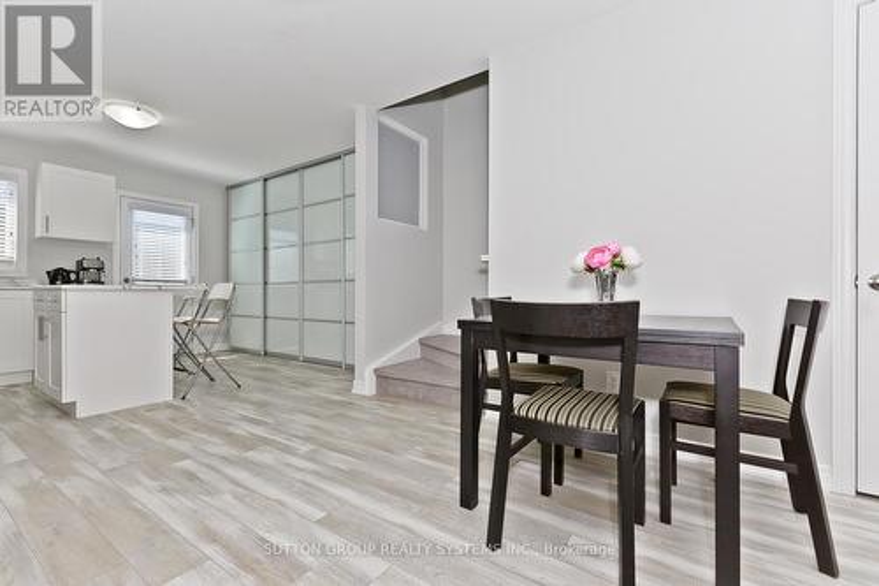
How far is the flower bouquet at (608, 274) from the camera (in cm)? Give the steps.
Opposite edges: (595, 298), (642, 259)
True span ≈ 25.1 cm
Apparent span = √((642 - 595)² + (298 - 259)²) = 61 px
Focal length ≈ 420 px
Depth = focal length × true span / apparent span = 420 × 25.1 / 61 = 172.8 cm
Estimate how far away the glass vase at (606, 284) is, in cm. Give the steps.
Opposite edges: (606, 271), (606, 301)
True span ≈ 12.7 cm
Apparent span = 301 - 271 = 30 px
Depth = focal length × true span / apparent span = 420 × 12.7 / 30 = 177.8 cm
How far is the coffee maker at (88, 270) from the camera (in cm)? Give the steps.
Opposite edges: (75, 270), (105, 270)
True span ≈ 23.4 cm
Apparent span = 105 - 75 = 30 px
Depth = focal length × true span / apparent span = 420 × 23.4 / 30 = 327.6 cm
